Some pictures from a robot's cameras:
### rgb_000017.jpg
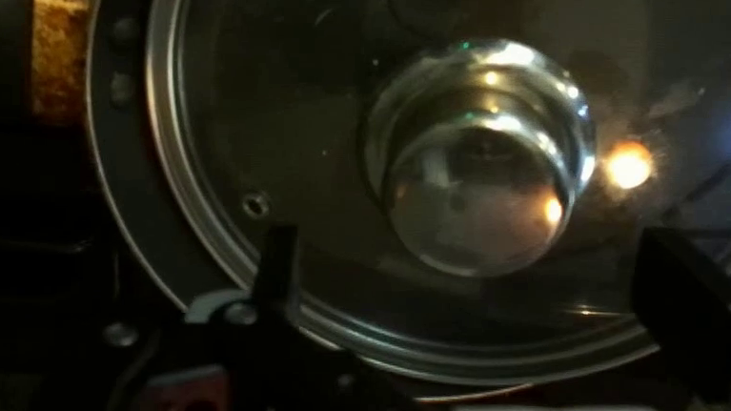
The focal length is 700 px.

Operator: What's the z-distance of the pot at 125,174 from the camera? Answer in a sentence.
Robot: It's roughly 204 millimeters from the lens.
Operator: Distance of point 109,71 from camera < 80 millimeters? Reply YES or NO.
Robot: NO
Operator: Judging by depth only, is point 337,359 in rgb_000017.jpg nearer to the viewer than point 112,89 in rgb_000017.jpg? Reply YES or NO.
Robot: YES
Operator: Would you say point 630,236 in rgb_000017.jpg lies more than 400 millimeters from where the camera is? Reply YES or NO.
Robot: NO
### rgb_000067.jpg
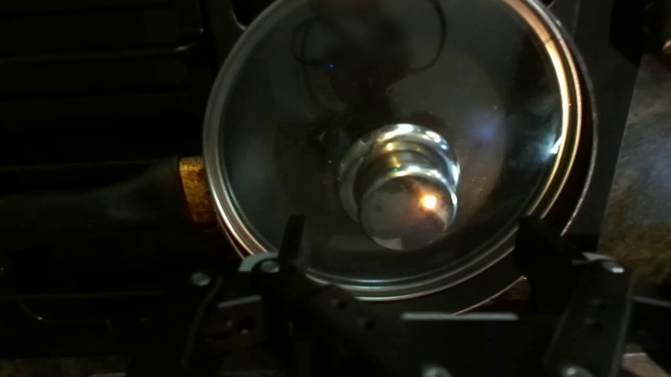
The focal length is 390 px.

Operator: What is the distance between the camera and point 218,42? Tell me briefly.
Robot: Roughly 244 millimeters from the viewpoint.
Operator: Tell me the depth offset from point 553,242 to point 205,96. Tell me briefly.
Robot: About 125 millimeters.
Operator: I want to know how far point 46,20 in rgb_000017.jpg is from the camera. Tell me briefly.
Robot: 181 millimeters or so.
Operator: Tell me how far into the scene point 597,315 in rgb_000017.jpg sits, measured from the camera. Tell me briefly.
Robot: Roughly 241 millimeters from the viewpoint.
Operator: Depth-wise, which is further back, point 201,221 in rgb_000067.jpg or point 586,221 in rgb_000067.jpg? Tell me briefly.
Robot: Looks like point 586,221 in rgb_000067.jpg.
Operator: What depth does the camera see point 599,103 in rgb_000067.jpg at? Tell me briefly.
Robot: 290 millimeters.
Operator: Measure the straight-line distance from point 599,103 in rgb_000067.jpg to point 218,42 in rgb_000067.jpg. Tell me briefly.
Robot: About 275 millimeters apart.
